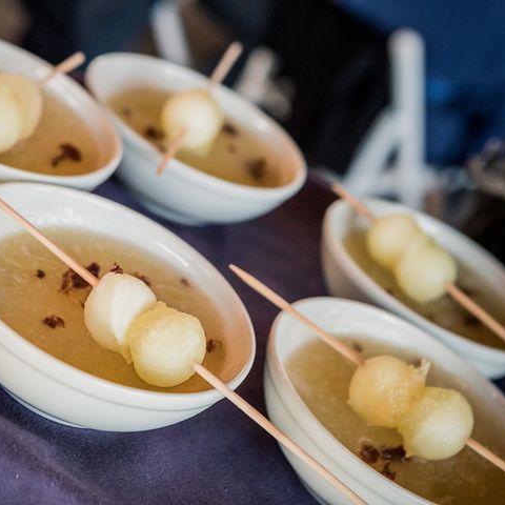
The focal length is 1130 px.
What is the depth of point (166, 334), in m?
0.352
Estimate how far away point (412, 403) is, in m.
0.388
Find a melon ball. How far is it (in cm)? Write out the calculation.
Position in the image: (166, 345)
Endpoints: (165, 304), (165, 386)
Size in the image = 386 - 304 = 82 px
Physical size ≈ 2.6 cm
Distance = focal length × physical size / size in the image = 1130 × 2.6 / 82 = 35.8 cm
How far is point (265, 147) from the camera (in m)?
0.523
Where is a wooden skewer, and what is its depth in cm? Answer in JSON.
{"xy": [197, 366], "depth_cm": 35.0}
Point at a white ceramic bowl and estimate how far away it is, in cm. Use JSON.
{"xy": [47, 370], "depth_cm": 32.6}
